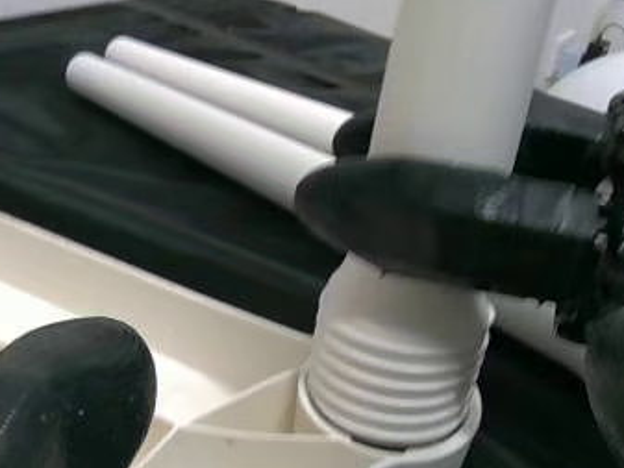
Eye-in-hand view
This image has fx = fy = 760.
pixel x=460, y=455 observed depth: 21.1 cm
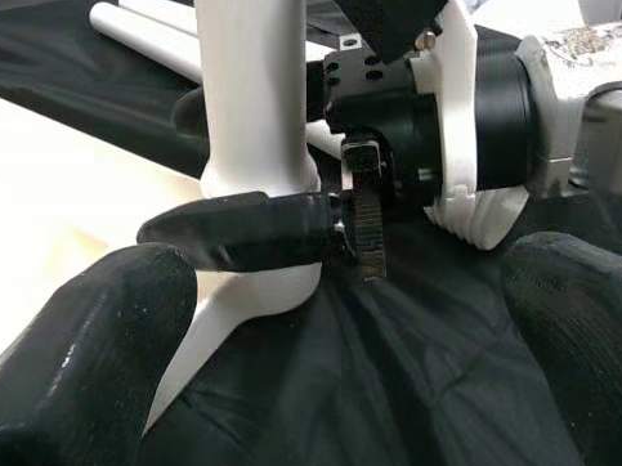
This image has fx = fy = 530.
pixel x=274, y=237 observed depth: 16.1 cm
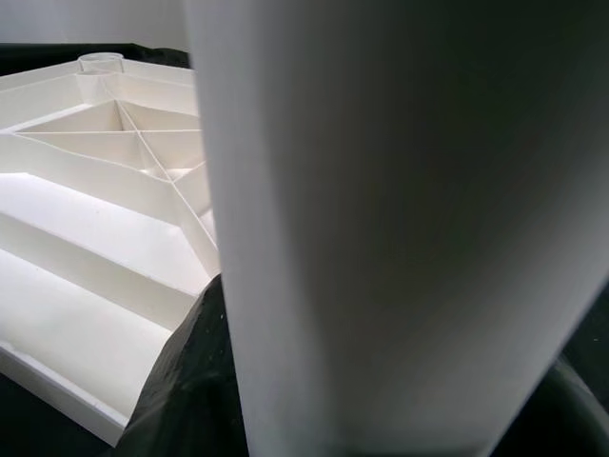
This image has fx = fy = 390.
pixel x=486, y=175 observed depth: 4.8 cm
